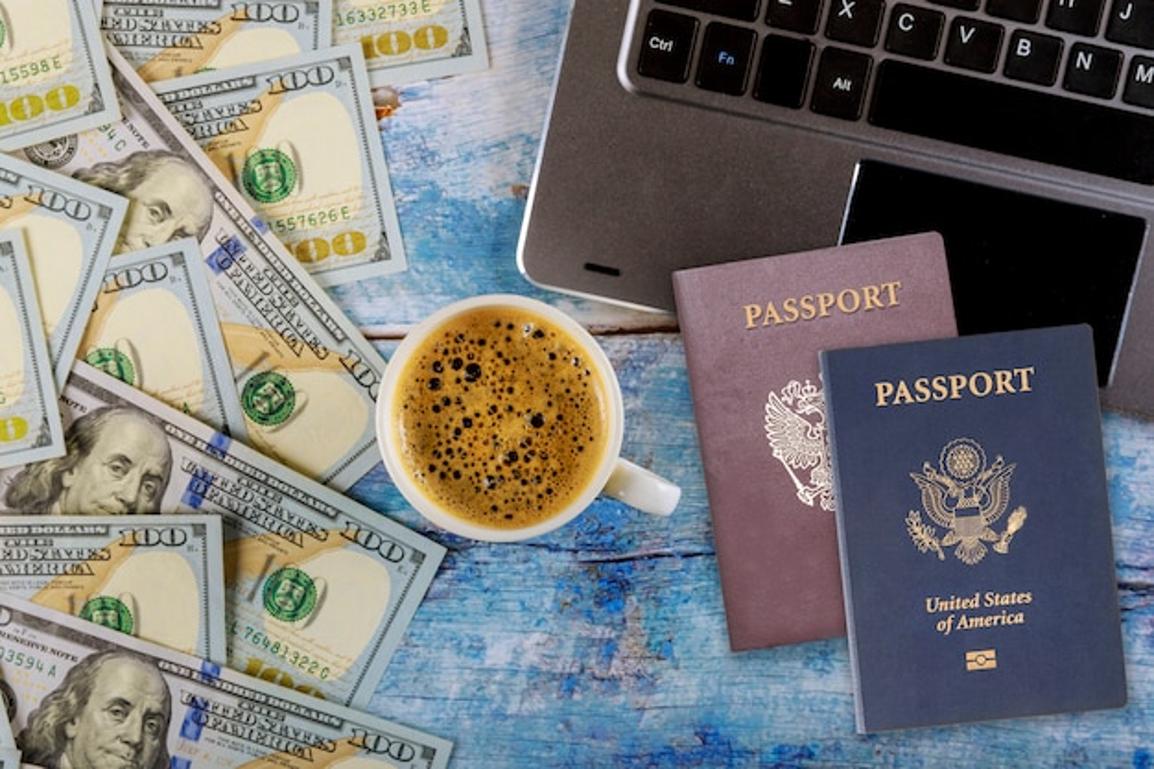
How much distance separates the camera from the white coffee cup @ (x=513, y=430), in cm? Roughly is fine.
Relative to the camera, the white coffee cup @ (x=513, y=430) sits at a depth of 53 cm.

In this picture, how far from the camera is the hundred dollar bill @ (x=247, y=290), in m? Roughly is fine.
The camera is separated from the hundred dollar bill @ (x=247, y=290) by 0.57 m.

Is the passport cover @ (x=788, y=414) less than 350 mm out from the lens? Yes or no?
No.

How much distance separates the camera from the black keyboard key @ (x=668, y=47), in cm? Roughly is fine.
Looking through the camera, the black keyboard key @ (x=668, y=47) is about 53 cm away.

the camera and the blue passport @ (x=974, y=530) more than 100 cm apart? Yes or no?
No.

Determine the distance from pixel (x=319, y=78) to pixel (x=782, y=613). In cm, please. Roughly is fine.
Measured in 3D, the distance from pixel (x=319, y=78) to pixel (x=782, y=613) is 23 cm.

